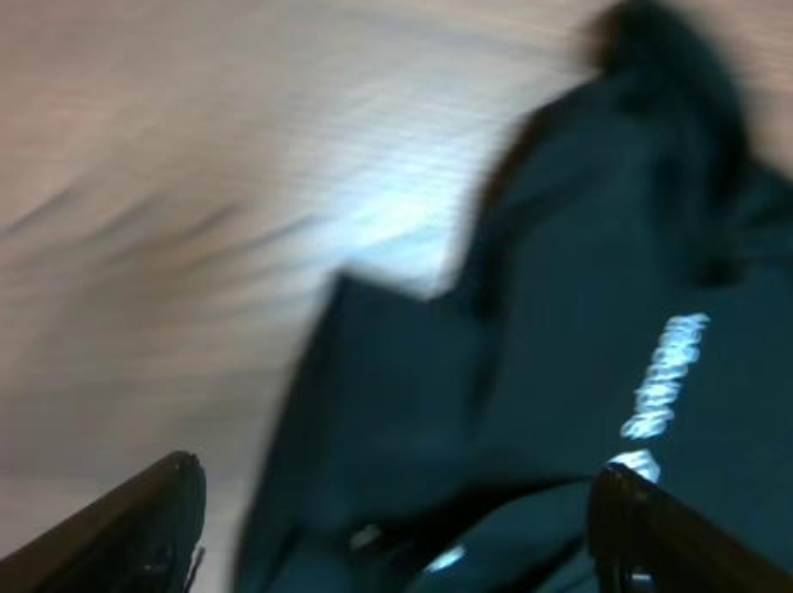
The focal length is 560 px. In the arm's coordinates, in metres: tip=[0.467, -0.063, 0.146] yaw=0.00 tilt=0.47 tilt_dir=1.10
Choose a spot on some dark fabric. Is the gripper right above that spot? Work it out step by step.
Dark fabric: at (676, 325)
Going straight down, the gripper lands at: (323, 349)
Error right in the image ≈ 0.173 m
Error up in the image ≈ 0.006 m
Image right, in the arm's axes = (cos(yaw), sin(yaw)) = (cos(0.00), sin(0.00)) = (1.000, 0.000)
Image up, in the arm's axes = (-sin(yaw), cos(yaw)) = (0.000, 1.000)
Move = error right × image right + error up × image up = 0.173 × (1.000, 0.000) + 0.006 × (0.000, 1.000) = (0.173, 0.006) m
New position = tip + move = (0.467, -0.063) + (0.173, 0.006) = (0.640, -0.057) m
Distance to move = √(0.173² + 0.006²) = 0.173 m
Lined up (within 0.02 m)? 0.173 ≥ 0.02, so no
